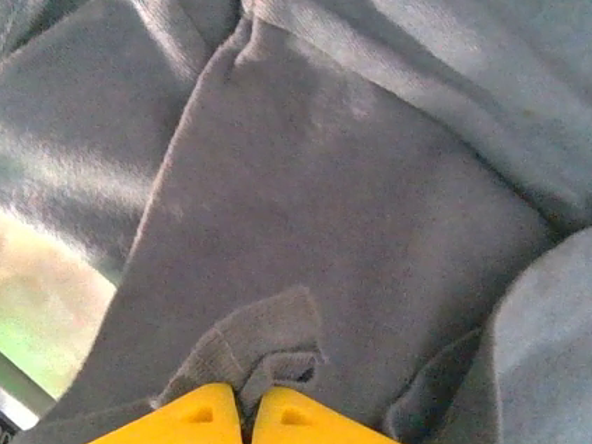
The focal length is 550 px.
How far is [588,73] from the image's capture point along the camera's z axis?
0.505ft

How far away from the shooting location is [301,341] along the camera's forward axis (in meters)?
0.113

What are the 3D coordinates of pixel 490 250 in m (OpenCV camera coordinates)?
(0.052, 0.007, 0.152)

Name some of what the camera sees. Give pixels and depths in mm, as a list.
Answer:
- t-shirt (364, 129): 145 mm

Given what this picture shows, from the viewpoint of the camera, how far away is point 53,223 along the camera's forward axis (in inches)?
5.45

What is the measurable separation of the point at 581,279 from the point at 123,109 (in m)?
0.127

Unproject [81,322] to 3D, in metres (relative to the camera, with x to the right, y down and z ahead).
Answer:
(-0.064, 0.030, 0.160)

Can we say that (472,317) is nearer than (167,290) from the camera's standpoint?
No

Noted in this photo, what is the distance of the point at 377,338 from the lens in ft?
0.477

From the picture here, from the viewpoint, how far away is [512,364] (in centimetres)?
15.1

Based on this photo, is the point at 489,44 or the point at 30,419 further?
the point at 30,419

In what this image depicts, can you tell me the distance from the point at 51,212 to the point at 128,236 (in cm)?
2.1

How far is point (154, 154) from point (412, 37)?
7.1cm

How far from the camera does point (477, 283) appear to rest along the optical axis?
152 millimetres

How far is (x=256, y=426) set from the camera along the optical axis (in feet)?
0.252

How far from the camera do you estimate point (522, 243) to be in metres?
0.156

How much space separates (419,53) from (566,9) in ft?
0.138
